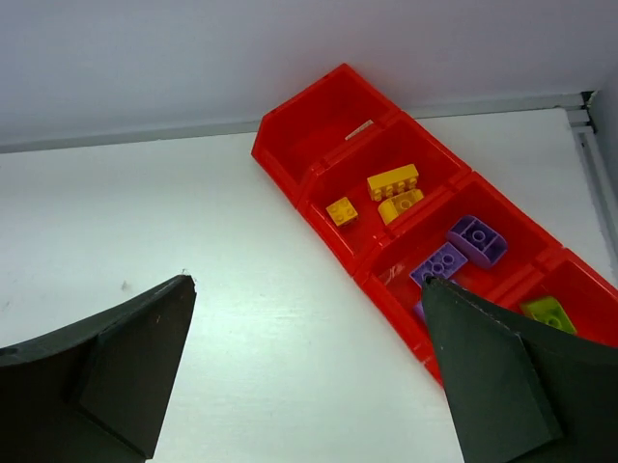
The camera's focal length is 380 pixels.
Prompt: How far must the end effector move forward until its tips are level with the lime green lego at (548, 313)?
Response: about 0.113 m

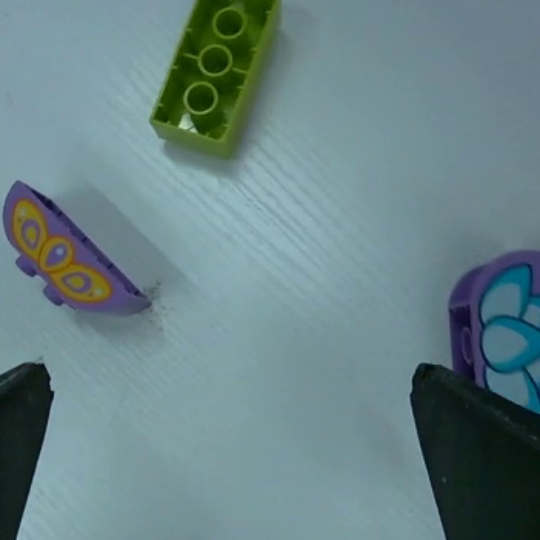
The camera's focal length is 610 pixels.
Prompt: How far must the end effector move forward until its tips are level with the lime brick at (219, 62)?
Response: about 0.144 m

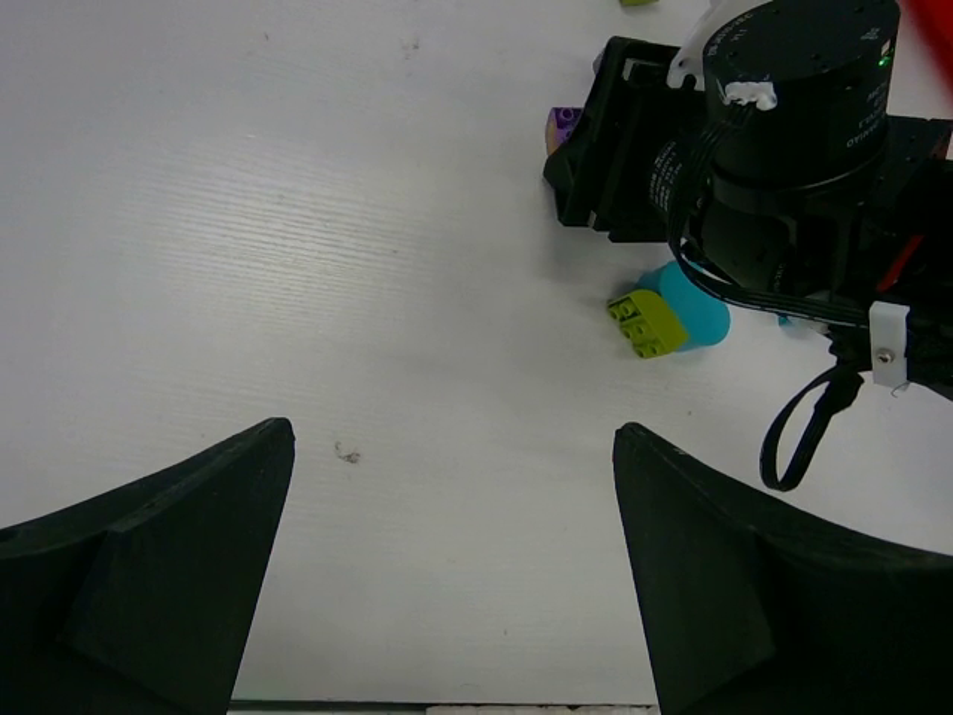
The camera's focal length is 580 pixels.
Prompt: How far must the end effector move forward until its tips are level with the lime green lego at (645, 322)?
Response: about 0.177 m

